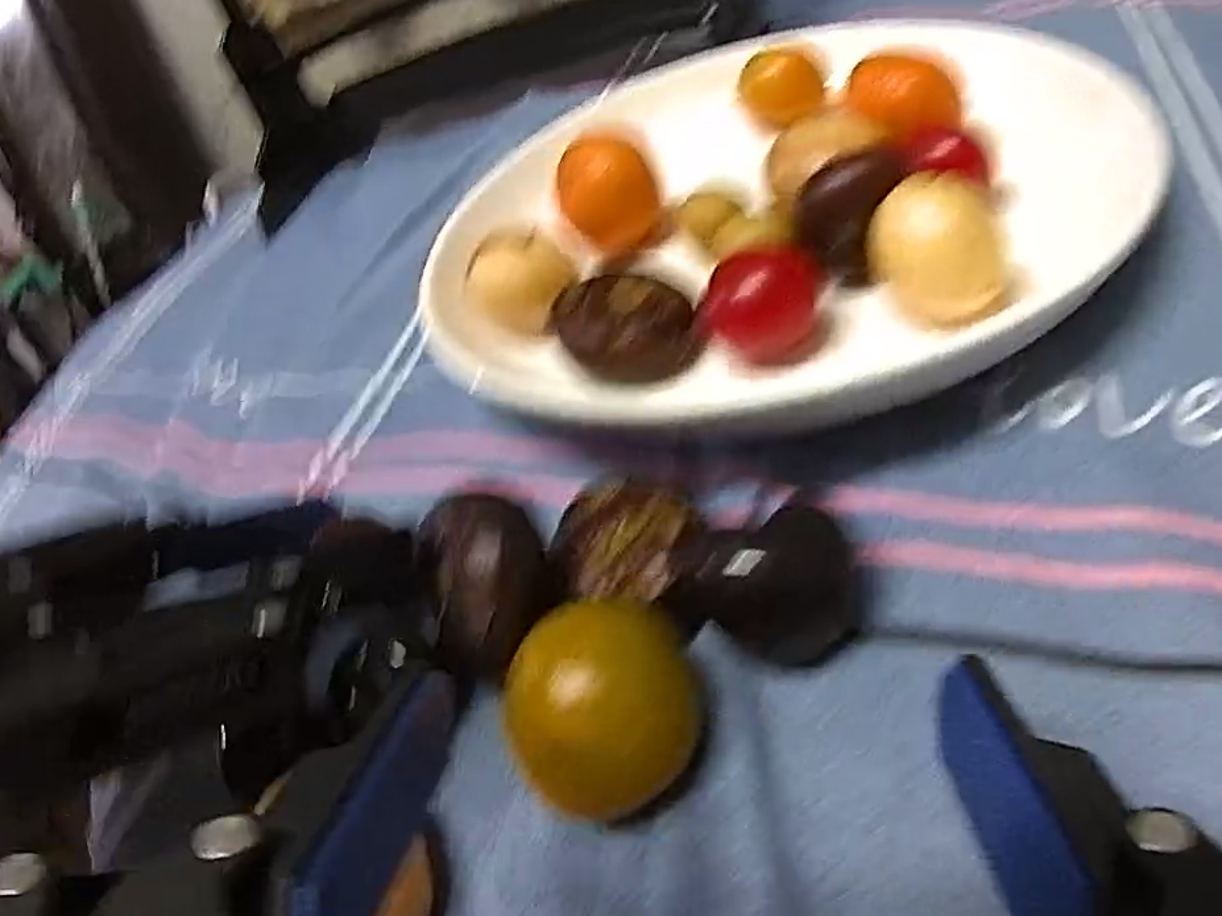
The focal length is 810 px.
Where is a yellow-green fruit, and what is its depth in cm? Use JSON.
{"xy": [601, 704], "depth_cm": 13.4}
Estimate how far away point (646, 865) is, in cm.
13.9
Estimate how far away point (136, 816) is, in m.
0.179
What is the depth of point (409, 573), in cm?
18.8
